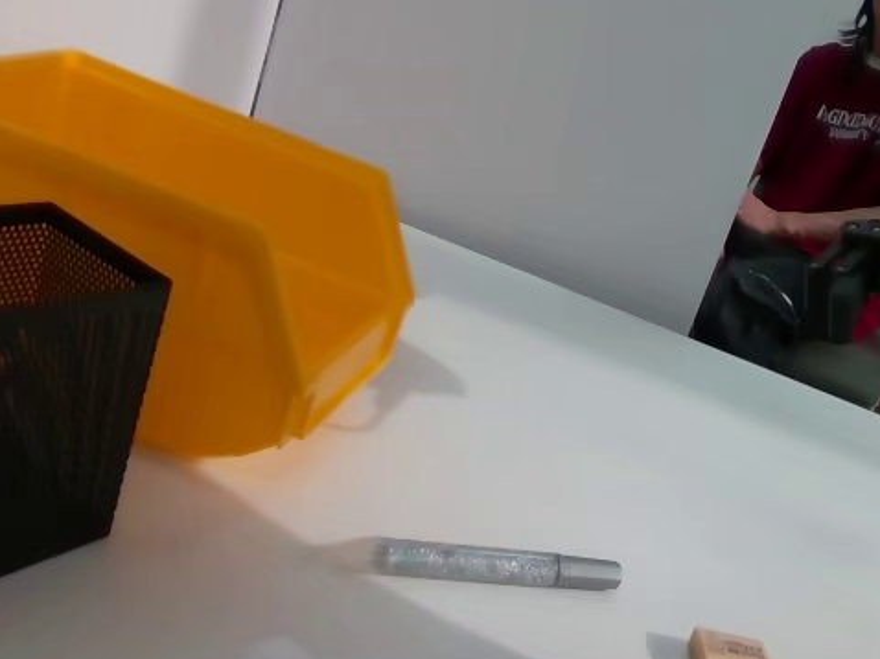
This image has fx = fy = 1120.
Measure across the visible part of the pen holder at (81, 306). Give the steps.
True size: about 11.8 cm
Opposite edges: (83, 225), (83, 543)
Size in pixels = 543 - 225 = 318 px
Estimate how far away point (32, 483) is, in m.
0.385
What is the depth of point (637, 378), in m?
0.763
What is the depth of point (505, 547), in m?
0.518
